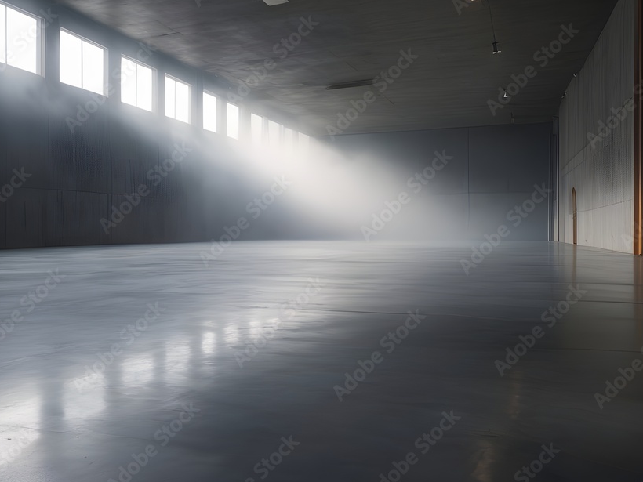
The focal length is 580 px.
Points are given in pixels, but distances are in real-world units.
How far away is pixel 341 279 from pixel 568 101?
18214 millimetres

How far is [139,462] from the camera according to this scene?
1.24m

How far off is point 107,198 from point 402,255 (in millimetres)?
9610

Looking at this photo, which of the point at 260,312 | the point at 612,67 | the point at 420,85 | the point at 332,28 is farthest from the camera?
the point at 420,85

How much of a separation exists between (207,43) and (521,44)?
29.2 ft

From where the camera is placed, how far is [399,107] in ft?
79.5

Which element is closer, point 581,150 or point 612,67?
point 612,67

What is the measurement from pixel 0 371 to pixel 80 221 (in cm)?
1471

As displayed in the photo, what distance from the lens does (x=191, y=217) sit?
67.8ft

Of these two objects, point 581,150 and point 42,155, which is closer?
point 42,155

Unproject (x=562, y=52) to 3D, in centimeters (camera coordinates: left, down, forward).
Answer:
(-697, -543, 1698)

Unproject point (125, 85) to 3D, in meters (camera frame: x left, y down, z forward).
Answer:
(5.75, -4.56, 17.16)

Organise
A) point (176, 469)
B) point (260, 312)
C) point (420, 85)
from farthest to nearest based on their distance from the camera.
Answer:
point (420, 85) > point (260, 312) > point (176, 469)

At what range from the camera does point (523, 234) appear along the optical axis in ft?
89.5

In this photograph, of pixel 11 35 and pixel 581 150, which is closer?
pixel 11 35

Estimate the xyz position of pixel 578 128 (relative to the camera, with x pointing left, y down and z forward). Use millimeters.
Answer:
(-7964, -3498, 18184)

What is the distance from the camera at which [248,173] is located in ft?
79.7

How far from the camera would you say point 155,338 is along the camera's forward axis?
2644mm

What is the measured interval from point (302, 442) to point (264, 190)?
25159 mm

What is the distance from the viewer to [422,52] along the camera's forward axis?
1728 cm

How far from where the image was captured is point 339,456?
127 centimetres

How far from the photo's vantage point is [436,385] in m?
1.83

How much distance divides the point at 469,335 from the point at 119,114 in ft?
52.8
